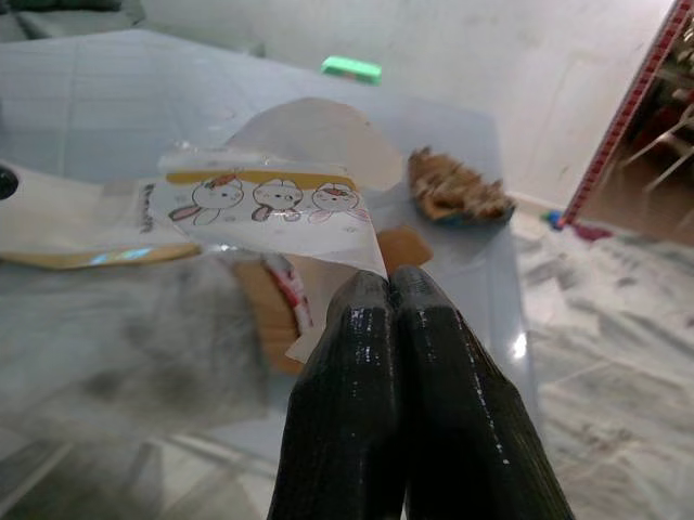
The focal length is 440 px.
Prompt: Is the spot at 222,346 nearer the camera than the spot at 201,195 is? Reply YES or NO.
Response: NO

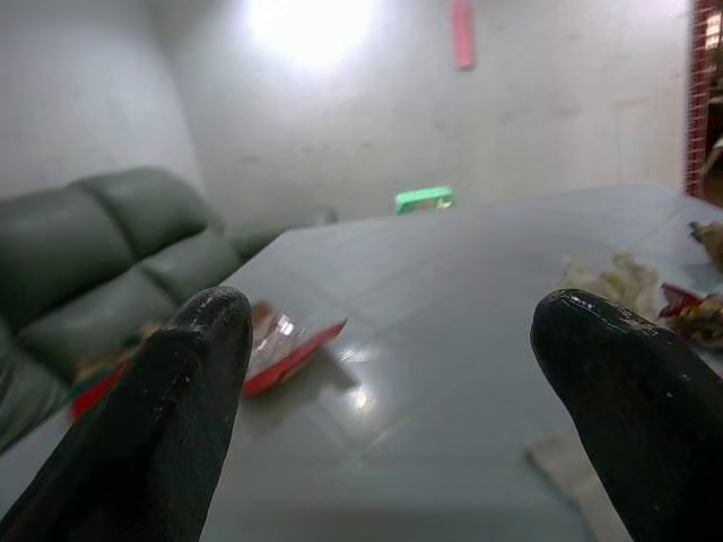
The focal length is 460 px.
Prompt: Is the spot at 386,477 nearer the camera than the spot at 632,286 is? Reply YES or NO.
Response: YES

